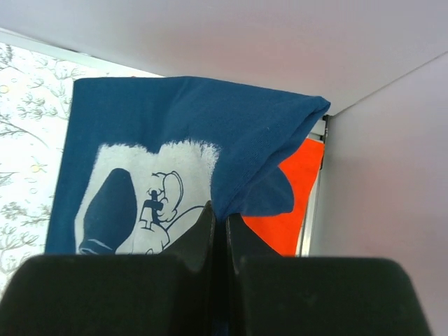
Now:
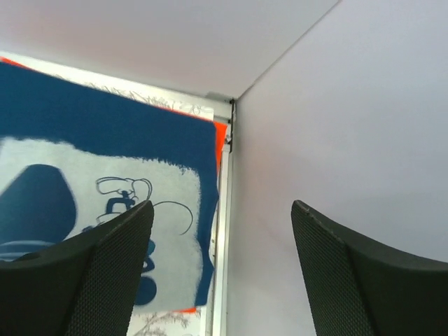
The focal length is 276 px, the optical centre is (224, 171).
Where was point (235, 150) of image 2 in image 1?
[325, 167]
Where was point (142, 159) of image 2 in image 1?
hidden
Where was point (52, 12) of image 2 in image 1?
[184, 39]
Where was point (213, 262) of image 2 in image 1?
hidden
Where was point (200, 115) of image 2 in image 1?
hidden
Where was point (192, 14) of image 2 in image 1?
[313, 43]
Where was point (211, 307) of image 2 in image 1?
hidden
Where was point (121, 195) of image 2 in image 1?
hidden
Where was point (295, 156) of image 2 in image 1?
[402, 187]
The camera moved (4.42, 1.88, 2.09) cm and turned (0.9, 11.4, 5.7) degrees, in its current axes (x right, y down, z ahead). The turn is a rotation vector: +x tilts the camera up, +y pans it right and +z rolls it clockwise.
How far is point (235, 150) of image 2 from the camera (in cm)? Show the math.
Same point in image 1: (325, 167)
Lens distortion: small
Corrected for the turn = (325, 167) rotated by (-0.9, -11.4, -5.7) degrees = (266, 165)
Parallax in x = 266 - 235 = 31 px
Pixels from centre = 266 - 224 = 42 px
Depth = (focal length * move right - pixels from centre * move ahead) / parallax = (276 * 4.42 - 42 * 2.09) / 31 = (1219.92 - 87.78) / 31 = 1132.14 / 31 = 36.5 cm
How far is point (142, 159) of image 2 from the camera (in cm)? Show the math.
Same point in image 1: hidden, so can't triangulate
Estimated depth ~ 26.2 cm
